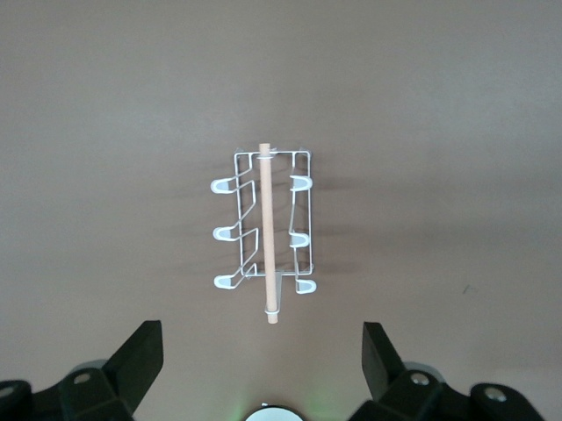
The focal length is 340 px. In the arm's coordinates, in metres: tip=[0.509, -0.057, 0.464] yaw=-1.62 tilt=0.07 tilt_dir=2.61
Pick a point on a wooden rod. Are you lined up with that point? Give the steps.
Wooden rod: pixel (264, 146)
Spot straight below the gripper: (287, 208)
Gap right in the picture ≈ -0.022 m
Gap up in the picture ≈ 0.106 m
Picture right, in the arm's axes = (cos(yaw), sin(yaw)) = (cos(-1.62), sin(-1.62)) = (-0.049, -0.999)
Picture up, in the arm's axes = (-sin(yaw), cos(yaw)) = (0.999, -0.049)
Move = gap right × picture right + gap up × picture up = -0.022 × (-0.049, -0.999) + 0.106 × (0.999, -0.049) = (0.107, 0.017) m
Target = tip + move = (0.509, -0.057) + (0.107, 0.017) = (0.616, -0.040) m
Length of the move = √(0.107² + 0.017²) = 0.108 m
Lined up (within 0.02 m)? 0.108 ≥ 0.02, so no
